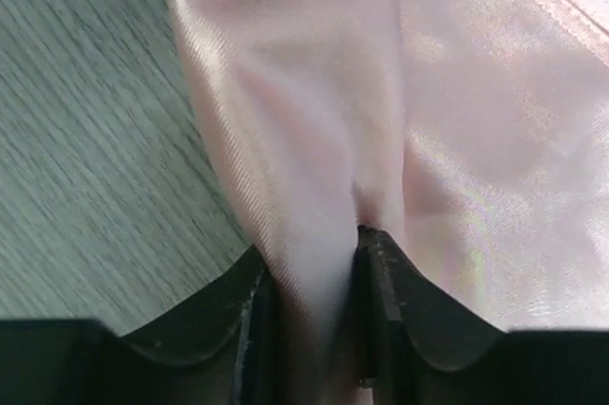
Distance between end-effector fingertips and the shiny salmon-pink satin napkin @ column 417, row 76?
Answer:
The gap from the gripper tips to the shiny salmon-pink satin napkin @ column 417, row 76 is around 5.0 cm.
